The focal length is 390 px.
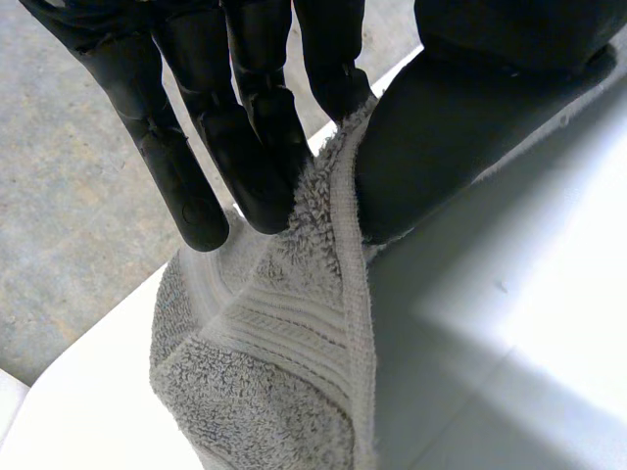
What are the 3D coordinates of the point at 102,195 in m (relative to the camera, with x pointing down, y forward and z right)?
(-0.063, 0.556, -0.309)

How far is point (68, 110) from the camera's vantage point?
0.521 m

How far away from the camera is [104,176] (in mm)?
553

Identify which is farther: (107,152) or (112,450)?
(107,152)

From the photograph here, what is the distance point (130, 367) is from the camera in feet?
1.440

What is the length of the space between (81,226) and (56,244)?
0.135ft

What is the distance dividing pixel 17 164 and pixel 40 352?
27.0 centimetres

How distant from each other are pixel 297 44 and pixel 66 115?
36.5 centimetres

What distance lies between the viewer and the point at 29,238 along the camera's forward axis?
1.737ft

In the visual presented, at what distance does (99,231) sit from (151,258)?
0.083 metres

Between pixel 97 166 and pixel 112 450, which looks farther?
pixel 97 166

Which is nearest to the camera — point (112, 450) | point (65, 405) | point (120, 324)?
point (112, 450)

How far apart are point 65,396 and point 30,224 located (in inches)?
9.37

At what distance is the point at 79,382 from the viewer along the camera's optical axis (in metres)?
0.470

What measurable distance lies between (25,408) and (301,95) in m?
0.600

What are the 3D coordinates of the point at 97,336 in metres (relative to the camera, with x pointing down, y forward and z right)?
(0.140, 0.546, -0.310)

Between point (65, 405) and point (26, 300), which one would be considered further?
point (26, 300)

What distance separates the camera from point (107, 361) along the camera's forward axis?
1.556 ft

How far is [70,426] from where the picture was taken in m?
0.406

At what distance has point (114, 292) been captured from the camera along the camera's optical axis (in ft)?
1.920

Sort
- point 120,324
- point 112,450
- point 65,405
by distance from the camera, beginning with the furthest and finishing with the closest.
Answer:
point 120,324 → point 65,405 → point 112,450

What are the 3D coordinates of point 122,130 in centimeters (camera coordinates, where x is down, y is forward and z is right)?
(-15.6, 55.2, -27.7)

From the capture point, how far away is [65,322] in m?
0.565
